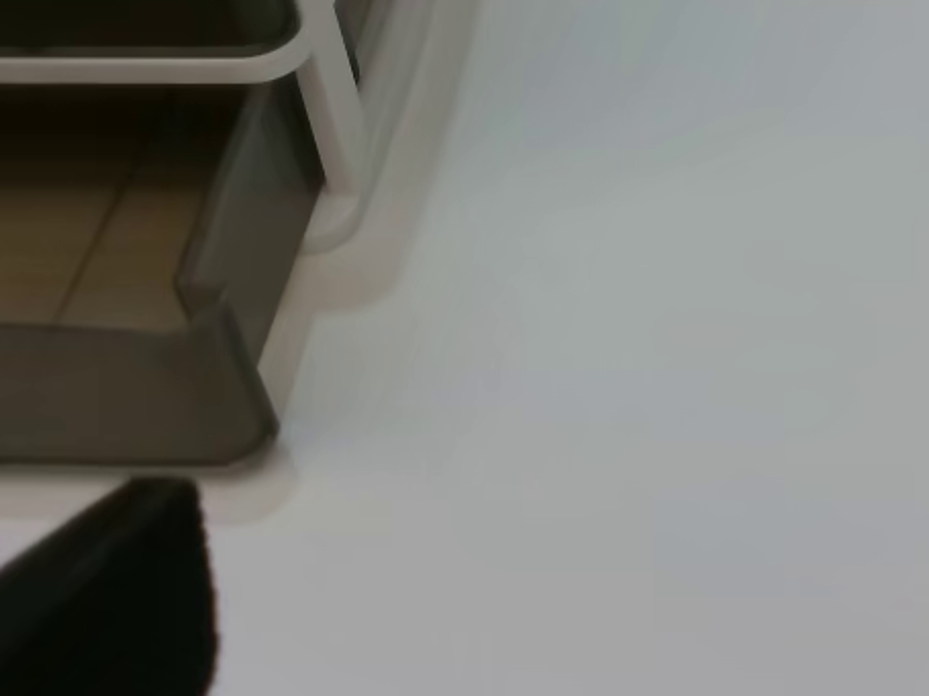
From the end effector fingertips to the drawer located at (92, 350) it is 0.338 metres.
